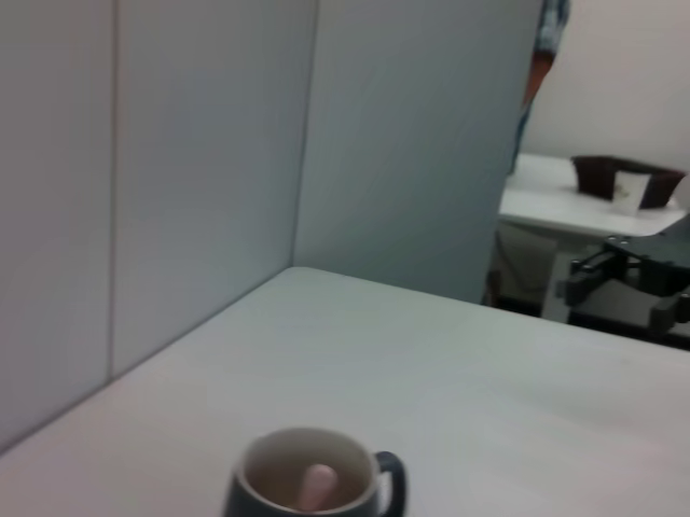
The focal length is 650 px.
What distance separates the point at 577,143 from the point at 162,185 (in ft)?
6.931

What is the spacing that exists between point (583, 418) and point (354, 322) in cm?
27.4

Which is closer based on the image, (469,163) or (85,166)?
(85,166)

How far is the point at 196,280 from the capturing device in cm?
70.2

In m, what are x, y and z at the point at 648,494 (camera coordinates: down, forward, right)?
(0.183, 0.519, 0.243)

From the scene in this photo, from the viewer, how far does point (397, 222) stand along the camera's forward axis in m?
1.016

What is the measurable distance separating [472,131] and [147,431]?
698 millimetres

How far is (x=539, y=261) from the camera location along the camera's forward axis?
194.3 cm

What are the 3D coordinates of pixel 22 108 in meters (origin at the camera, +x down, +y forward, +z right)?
(-0.101, 0.436, -0.207)

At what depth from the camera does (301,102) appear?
0.858 m

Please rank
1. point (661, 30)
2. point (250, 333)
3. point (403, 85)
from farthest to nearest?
point (661, 30)
point (403, 85)
point (250, 333)

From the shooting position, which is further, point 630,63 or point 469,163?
point 630,63

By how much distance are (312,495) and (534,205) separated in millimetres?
1588

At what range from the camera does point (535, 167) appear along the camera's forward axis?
2376mm

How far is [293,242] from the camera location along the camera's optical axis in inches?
37.33

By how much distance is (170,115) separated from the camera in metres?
0.591

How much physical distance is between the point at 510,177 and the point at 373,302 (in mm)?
1440

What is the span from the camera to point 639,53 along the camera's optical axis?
2.248 m

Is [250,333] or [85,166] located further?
[250,333]

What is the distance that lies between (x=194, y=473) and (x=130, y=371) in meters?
0.167

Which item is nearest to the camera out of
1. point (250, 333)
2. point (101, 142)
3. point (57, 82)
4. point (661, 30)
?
point (57, 82)

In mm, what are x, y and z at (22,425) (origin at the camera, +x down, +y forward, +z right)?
(126, 506, -240)

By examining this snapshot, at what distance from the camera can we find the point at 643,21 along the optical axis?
2.214m
